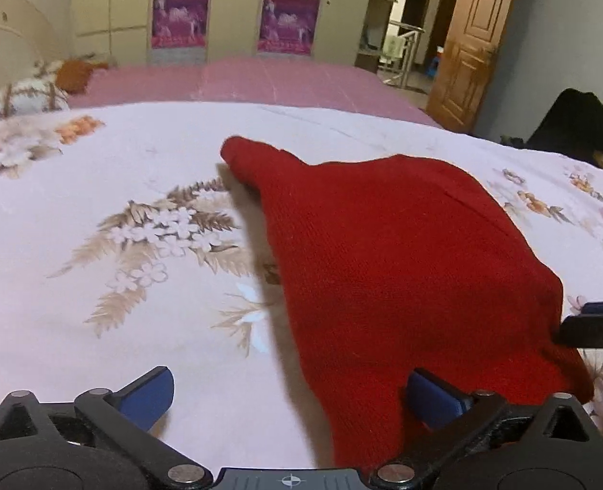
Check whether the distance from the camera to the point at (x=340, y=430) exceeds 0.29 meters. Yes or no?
No.

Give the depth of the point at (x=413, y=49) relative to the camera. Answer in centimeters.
406.1

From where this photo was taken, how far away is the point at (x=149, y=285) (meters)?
0.208

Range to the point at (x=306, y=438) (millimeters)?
152

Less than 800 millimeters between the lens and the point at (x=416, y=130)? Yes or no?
Yes.

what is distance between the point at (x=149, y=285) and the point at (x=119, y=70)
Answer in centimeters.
201.0

